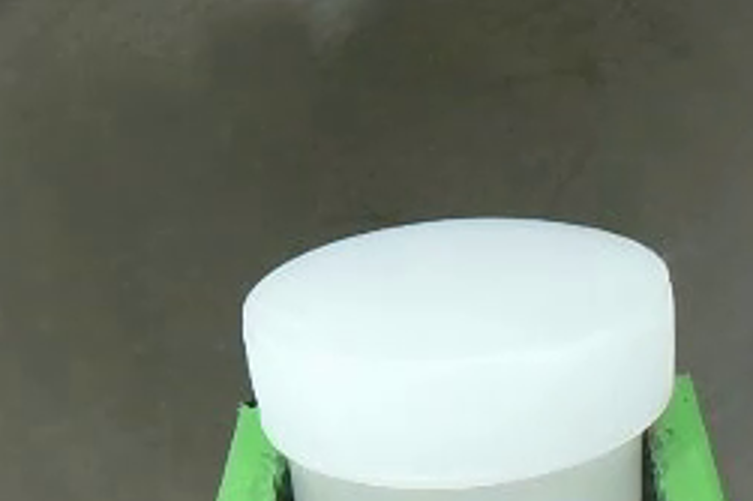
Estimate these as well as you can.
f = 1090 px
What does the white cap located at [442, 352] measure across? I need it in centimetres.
The estimated width of the white cap located at [442, 352] is 4.7 centimeters.
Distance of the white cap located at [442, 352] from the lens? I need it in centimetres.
The white cap located at [442, 352] sits 11.0 centimeters from the camera.
